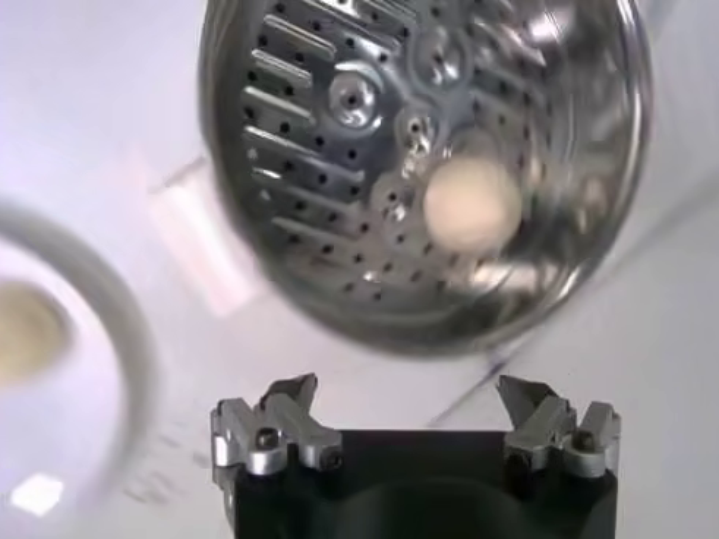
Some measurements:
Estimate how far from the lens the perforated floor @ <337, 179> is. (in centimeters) Approximately 35.1 centimeters
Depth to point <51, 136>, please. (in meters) Approximately 0.411 meters
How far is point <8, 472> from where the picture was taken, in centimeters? Approximately 43.4 centimeters
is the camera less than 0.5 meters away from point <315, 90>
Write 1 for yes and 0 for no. 1
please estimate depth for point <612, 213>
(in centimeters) Approximately 33.4 centimeters
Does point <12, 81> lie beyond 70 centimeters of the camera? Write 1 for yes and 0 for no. 0
